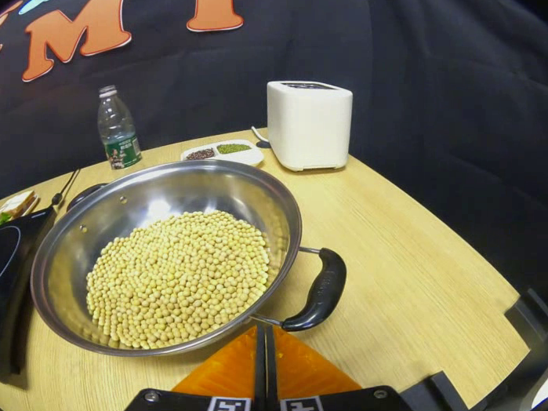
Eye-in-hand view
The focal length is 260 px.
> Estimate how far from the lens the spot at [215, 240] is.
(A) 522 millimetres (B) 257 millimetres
(B) 257 millimetres
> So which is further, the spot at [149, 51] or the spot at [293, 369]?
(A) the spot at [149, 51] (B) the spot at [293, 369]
(A) the spot at [149, 51]
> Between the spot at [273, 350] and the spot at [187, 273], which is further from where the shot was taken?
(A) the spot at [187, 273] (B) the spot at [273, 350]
(A) the spot at [187, 273]
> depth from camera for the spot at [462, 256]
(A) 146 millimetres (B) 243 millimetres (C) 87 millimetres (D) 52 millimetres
(B) 243 millimetres
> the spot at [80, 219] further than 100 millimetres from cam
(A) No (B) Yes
(B) Yes
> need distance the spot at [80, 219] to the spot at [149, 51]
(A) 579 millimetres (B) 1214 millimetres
(A) 579 millimetres
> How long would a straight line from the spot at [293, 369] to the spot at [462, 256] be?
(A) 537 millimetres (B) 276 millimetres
(B) 276 millimetres
